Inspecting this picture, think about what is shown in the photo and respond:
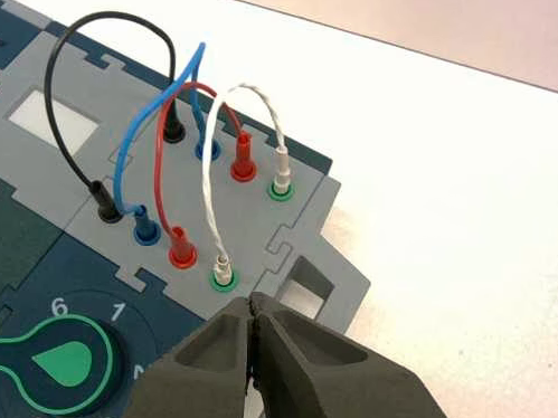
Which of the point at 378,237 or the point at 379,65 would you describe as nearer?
the point at 378,237

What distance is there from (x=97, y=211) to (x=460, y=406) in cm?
24.4

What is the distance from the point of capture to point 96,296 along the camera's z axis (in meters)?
0.221

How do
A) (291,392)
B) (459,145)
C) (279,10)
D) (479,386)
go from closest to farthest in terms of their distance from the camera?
(291,392)
(479,386)
(459,145)
(279,10)

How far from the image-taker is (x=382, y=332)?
1.027 ft

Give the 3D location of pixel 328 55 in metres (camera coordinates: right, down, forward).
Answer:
(0.039, -0.125, 0.399)

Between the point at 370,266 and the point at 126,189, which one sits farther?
the point at 370,266

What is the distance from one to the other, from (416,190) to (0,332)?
0.924 feet

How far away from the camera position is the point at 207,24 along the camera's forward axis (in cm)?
40.2

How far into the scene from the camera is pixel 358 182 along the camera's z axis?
1.163ft

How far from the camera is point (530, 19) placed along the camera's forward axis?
42.5cm

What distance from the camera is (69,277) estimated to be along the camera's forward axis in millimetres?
223

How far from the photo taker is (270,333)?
0.363 feet

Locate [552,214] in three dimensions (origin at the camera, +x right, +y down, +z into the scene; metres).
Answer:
(0.191, 0.004, 0.357)

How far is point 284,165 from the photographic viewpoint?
22.9cm

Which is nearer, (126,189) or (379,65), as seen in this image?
(126,189)

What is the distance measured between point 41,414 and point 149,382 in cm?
15.9

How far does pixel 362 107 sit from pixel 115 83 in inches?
7.60

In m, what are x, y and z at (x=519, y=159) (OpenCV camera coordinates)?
(0.175, -0.036, 0.373)

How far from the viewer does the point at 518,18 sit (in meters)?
0.422

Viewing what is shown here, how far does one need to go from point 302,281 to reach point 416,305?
10.7cm

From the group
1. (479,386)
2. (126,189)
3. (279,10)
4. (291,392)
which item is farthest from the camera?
(279,10)

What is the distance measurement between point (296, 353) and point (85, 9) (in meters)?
0.404
